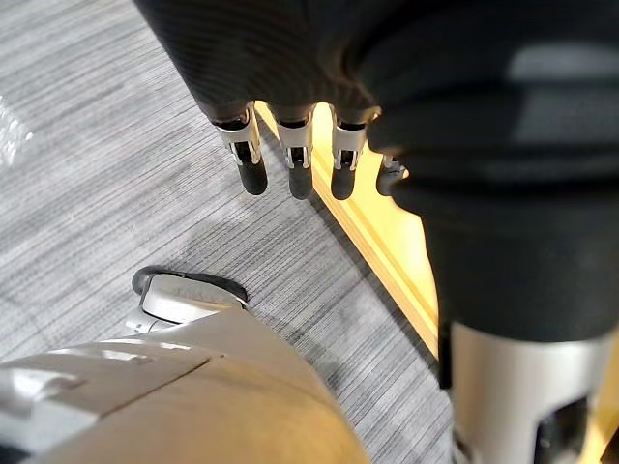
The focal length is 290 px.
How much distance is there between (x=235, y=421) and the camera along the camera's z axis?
11.0 centimetres

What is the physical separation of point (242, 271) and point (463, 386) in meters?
0.51

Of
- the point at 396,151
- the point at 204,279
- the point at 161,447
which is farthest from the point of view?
the point at 204,279

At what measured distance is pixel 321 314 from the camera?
57.2 cm

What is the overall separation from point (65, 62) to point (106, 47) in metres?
0.07

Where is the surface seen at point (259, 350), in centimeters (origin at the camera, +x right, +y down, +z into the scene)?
(-4.0, 7.4, 20.0)

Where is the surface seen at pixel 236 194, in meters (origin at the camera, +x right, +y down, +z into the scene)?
(-0.158, -0.090, 0.560)

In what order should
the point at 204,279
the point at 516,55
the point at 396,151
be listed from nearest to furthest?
the point at 516,55
the point at 396,151
the point at 204,279

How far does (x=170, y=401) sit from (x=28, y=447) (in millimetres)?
43

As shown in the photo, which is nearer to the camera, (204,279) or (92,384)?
(92,384)

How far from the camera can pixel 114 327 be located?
0.48 meters

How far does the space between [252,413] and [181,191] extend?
1.636 feet

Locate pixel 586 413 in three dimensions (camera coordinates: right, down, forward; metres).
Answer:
(0.057, 0.037, 0.062)

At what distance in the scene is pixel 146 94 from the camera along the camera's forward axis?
1.780ft

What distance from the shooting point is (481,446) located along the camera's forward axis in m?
0.07

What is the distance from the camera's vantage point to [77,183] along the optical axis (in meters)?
0.50

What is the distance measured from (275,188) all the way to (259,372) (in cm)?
46.2

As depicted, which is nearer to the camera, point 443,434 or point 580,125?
point 580,125

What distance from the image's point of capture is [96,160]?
50.8 centimetres

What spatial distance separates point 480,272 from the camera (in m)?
0.06

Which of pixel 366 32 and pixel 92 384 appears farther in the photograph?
pixel 92 384

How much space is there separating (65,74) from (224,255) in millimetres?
424

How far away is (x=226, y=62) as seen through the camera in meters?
0.07
